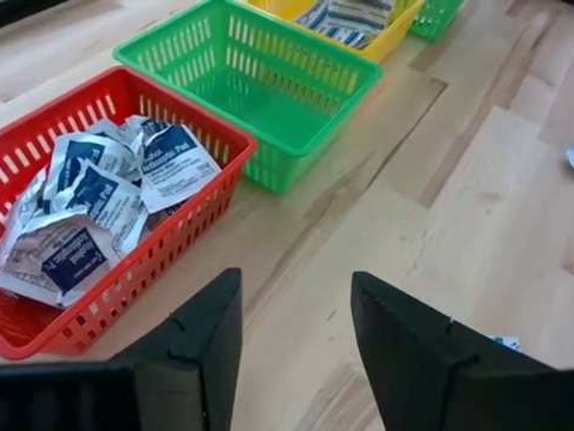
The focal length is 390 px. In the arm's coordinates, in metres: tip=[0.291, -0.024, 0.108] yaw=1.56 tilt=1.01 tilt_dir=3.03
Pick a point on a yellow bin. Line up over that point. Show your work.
Yellow bin: pixel (389, 37)
Spot straight below the gripper: (252, 385)
Gap right in the picture ≈ 0.097 m
Gap up in the picture ≈ 0.256 m
Picture right, in the arm's axes = (cos(yaw), sin(yaw)) = (cos(1.56), sin(1.56)) = (0.011, 1.000)
Picture up, in the arm's axes = (-sin(yaw), cos(yaw)) = (-1.000, 0.011)
Move = gap right × picture right + gap up × picture up = 0.097 × (0.011, 1.000) + 0.256 × (-1.000, 0.011) = (-0.255, 0.100) m
Target = tip + move = (0.291, -0.024) + (-0.255, 0.100) = (0.036, 0.076) m
Length of the move = √((-0.255)² + 0.100²) = 0.274 m
Lined up to begin with (within 0.02 m)? 0.274 ≥ 0.02, so no
